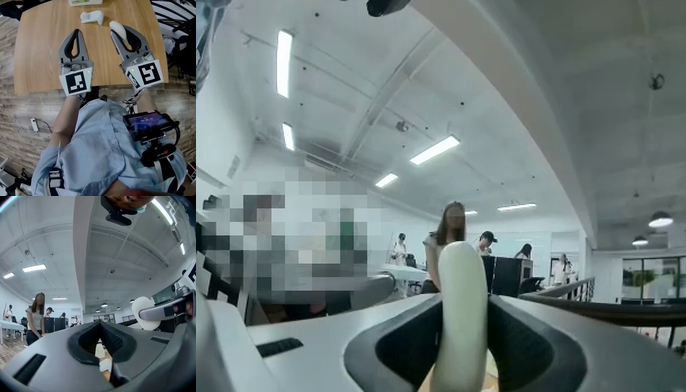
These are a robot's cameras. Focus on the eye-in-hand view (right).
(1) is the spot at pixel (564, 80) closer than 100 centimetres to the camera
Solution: no
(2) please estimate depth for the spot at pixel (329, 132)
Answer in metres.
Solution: 3.834 metres
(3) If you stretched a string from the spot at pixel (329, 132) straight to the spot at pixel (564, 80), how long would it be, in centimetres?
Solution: 480.0 centimetres
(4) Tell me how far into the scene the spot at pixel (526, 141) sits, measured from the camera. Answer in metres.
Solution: 3.052 metres
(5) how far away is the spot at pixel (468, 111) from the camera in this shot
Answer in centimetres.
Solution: 280.3 centimetres
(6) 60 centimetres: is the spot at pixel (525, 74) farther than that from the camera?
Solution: yes
